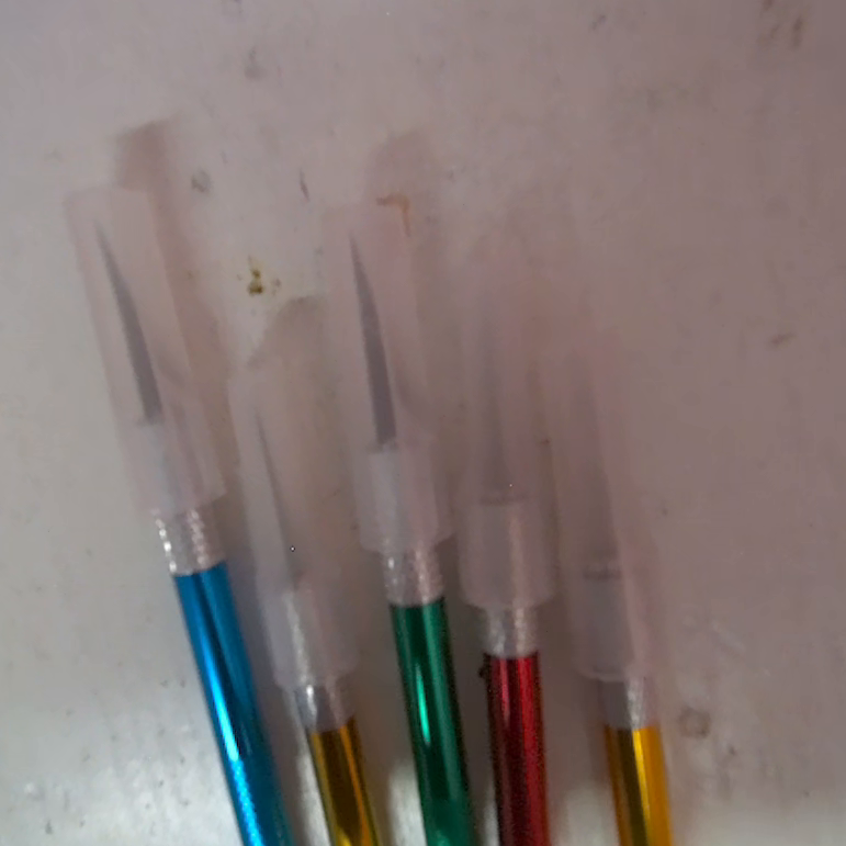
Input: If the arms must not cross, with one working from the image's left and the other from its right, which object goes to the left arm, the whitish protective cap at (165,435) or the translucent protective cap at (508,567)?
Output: the whitish protective cap
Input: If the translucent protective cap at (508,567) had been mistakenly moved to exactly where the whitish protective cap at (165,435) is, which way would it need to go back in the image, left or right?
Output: right
